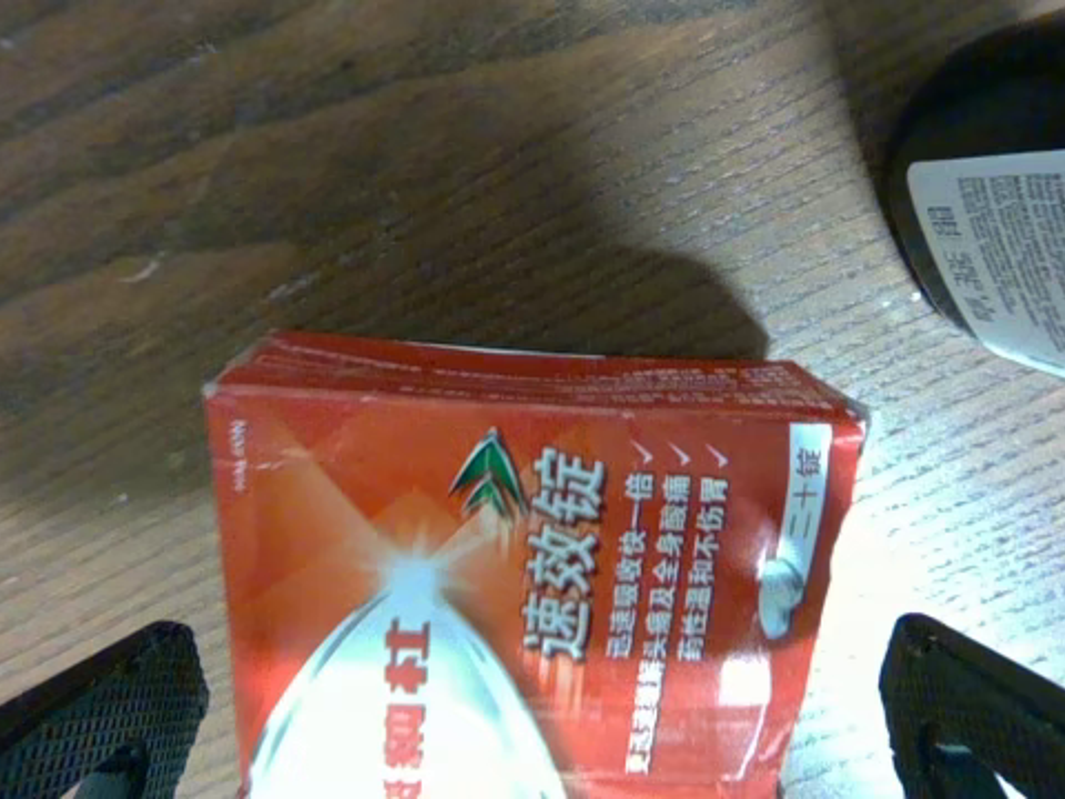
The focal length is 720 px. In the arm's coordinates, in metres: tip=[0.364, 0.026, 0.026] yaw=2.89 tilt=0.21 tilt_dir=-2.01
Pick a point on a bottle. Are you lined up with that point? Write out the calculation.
Bottle: pixel (1059, 176)
Going straight down, the gripper lands at: (517, 648)
Error right in the image ≈ 0.060 m
Error up in the image ≈ 0.062 m
Image right, in the arm's axes = (cos(yaw), sin(yaw)) = (cos(2.89), sin(2.89)) = (-0.969, 0.249)
Image up, in the arm's axes = (-sin(yaw), cos(yaw)) = (-0.249, -0.969)
Move = error right × image right + error up × image up = 0.060 × (-0.969, 0.249) + 0.062 × (-0.249, -0.969) = (-0.074, -0.045) m
Target = tip + move = (0.364, 0.026) + (-0.074, -0.045) = (0.290, -0.019) m
Length of the move = √((-0.074)² + (-0.045)²) = 0.087 m
Lined up (within 0.02 m)? 0.087 ≥ 0.02, so no
